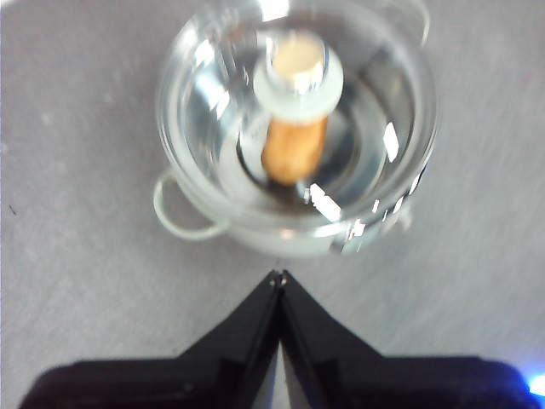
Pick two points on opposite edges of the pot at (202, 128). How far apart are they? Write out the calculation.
True span ≈ 23.3 cm
Edges: (158, 128), (434, 128)
Span in pixels = 434 - 158 = 276 px
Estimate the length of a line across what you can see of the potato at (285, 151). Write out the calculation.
True span ≈ 5.4 cm
Edges: (262, 151), (322, 151)
Span in pixels = 322 - 262 = 60 px
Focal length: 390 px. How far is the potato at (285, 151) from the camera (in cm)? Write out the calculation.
Distance = focal length · true span / span in pixels = 390 · 5.4 / 60 = 35.1 cm
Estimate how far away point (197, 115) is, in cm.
36.9
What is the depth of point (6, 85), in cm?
52.1
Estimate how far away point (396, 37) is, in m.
0.342
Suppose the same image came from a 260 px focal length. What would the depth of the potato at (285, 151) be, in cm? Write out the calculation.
Distance = focal length · true span / span in pixels = 260 · 5.4 / 60 = 23.4 cm
